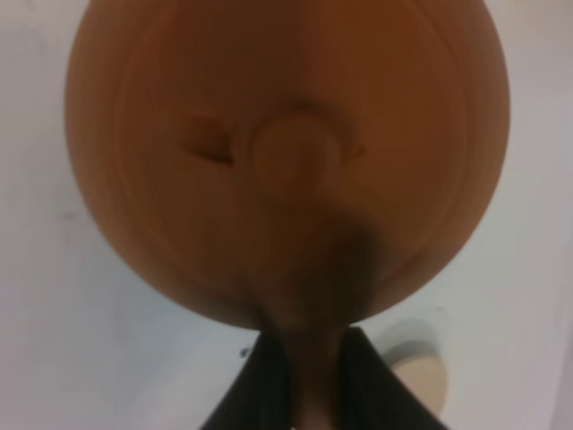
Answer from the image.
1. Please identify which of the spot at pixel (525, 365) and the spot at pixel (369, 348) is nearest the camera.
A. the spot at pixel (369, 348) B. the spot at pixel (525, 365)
A. the spot at pixel (369, 348)
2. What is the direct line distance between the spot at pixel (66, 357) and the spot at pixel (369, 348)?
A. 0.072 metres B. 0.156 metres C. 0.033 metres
B. 0.156 metres
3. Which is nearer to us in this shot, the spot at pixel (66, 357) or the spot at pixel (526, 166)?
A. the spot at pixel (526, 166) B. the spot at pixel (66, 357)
B. the spot at pixel (66, 357)
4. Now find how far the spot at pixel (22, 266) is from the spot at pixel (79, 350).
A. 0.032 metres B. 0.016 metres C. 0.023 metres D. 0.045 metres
D. 0.045 metres
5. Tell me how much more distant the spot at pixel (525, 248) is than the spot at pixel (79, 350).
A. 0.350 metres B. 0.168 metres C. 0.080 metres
B. 0.168 metres
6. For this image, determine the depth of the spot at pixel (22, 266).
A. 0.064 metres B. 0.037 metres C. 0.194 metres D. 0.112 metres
C. 0.194 metres
